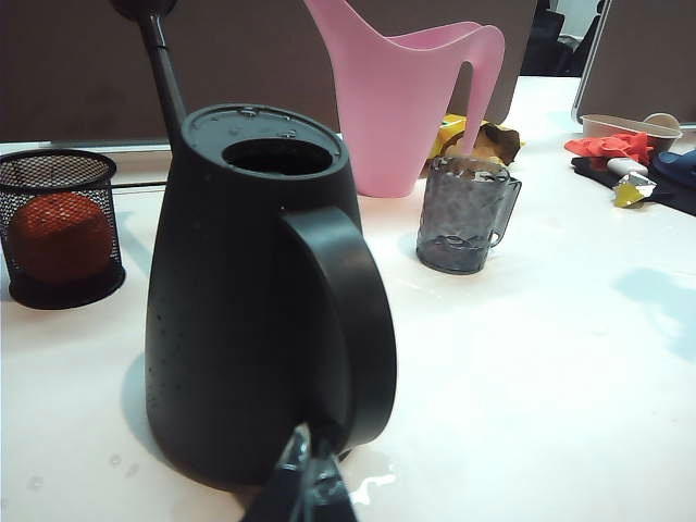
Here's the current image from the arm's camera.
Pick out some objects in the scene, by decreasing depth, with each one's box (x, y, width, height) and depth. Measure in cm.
- beige bowl: [581, 114, 101, 39]; 93.1 cm
- red cloth: [564, 132, 90, 33]; 87.9 cm
- yellow snack wrapper: [428, 113, 95, 52]; 80.7 cm
- black mat: [571, 157, 125, 58]; 76.0 cm
- yellow snack wrapper: [613, 173, 44, 35]; 70.0 cm
- pink watering can: [304, 0, 201, 197]; 56.7 cm
- red ball: [8, 192, 105, 93]; 36.1 cm
- black mesh pen holder: [0, 149, 125, 160]; 35.9 cm
- black watering can: [111, 0, 285, 489]; 22.0 cm

